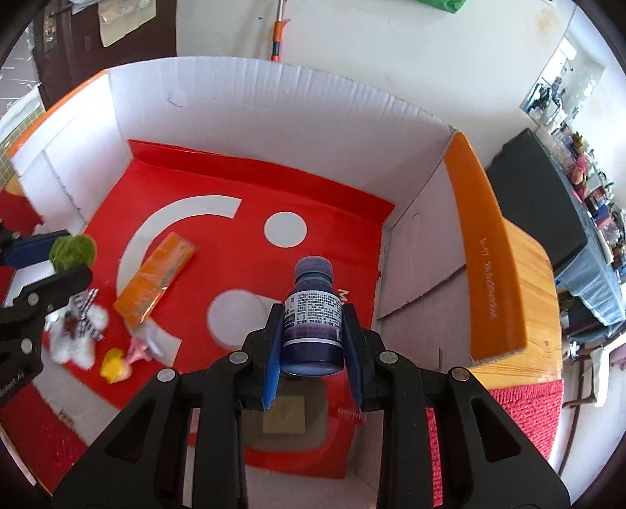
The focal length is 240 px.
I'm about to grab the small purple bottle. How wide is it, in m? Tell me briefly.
Something like 0.026 m.
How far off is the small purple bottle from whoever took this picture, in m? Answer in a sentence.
I'd say 0.092 m.
